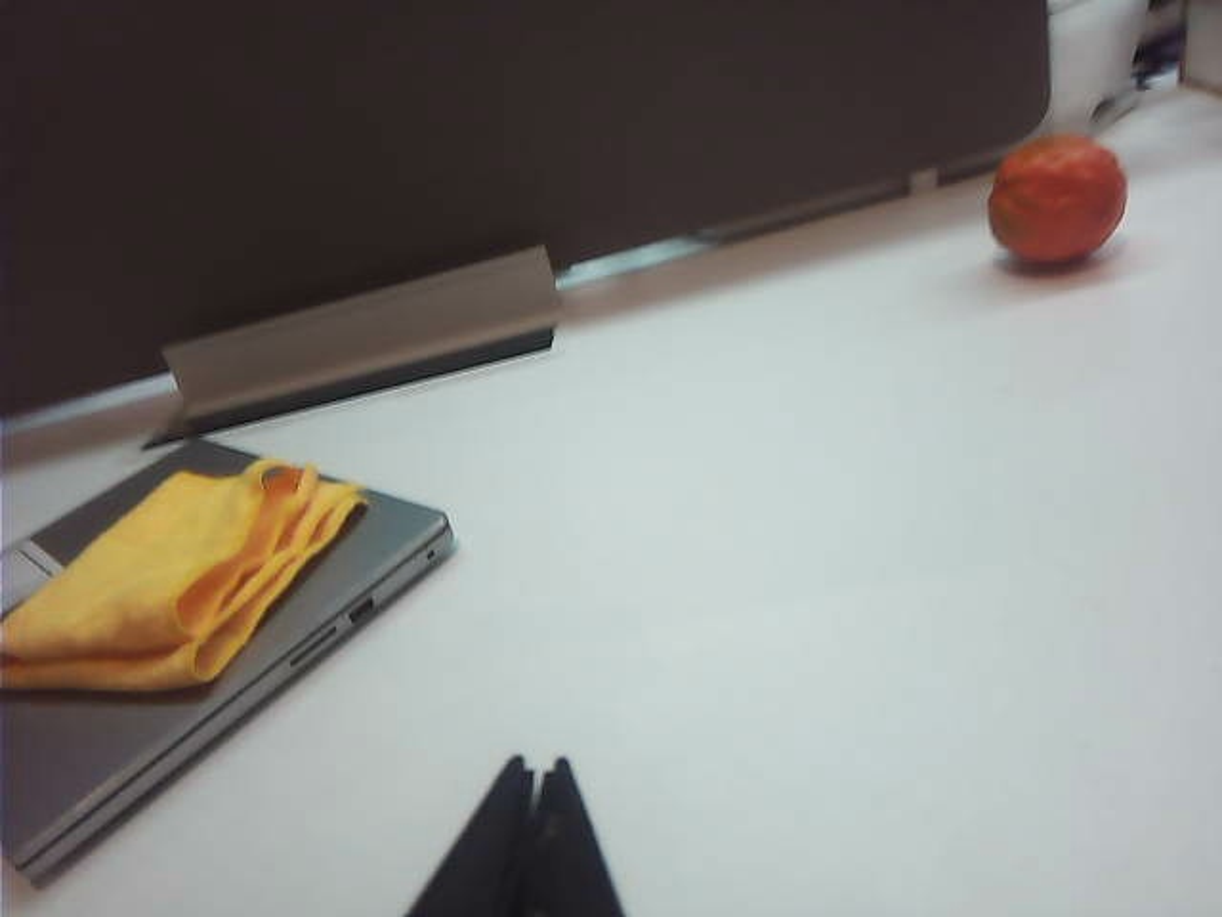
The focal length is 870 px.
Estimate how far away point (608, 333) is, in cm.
67.2
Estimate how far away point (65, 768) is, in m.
0.367
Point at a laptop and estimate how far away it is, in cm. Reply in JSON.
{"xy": [83, 753], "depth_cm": 37.2}
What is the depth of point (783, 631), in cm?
34.4
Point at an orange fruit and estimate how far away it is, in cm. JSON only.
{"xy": [1058, 190], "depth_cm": 50.9}
